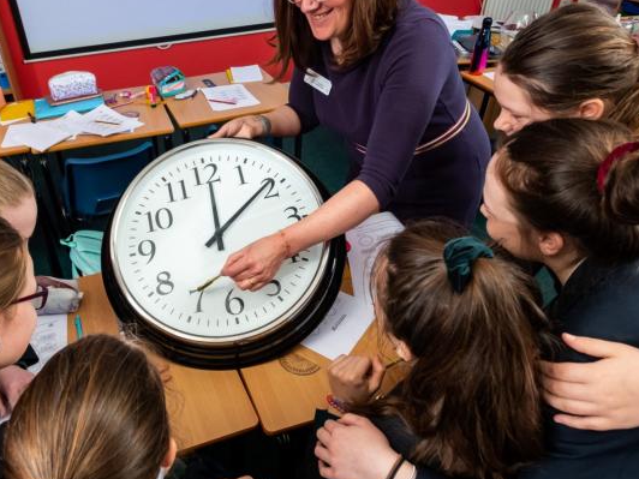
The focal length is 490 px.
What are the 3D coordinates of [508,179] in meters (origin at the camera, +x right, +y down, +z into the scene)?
(0.37, -0.12, 1.09)

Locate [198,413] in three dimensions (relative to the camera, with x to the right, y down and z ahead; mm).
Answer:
(-281, 397, 1091)

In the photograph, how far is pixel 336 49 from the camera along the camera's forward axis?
4.87 ft

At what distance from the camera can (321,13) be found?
1413 millimetres

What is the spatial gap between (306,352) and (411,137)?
2.00ft

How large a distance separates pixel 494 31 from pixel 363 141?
3.04 m

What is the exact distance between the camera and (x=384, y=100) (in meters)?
1.33

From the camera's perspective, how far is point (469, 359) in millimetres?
919

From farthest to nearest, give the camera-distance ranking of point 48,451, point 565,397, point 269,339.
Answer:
point 269,339 > point 565,397 > point 48,451

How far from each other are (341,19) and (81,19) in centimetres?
328

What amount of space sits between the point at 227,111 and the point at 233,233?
2.00 meters

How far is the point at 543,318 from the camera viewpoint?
98 centimetres

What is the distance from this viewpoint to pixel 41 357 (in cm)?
115

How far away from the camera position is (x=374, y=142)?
1.33 metres

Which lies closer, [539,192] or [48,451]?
[48,451]

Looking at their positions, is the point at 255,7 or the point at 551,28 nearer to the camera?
the point at 551,28

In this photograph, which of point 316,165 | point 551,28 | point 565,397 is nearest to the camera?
point 565,397

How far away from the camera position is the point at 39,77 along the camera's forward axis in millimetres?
3797

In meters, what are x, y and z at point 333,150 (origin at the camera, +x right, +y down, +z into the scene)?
(0.08, -0.76, 4.26)

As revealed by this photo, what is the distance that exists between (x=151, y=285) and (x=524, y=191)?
79 centimetres

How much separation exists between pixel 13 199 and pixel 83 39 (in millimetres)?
3244

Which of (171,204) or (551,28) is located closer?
(171,204)

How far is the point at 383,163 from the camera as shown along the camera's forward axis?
4.30ft
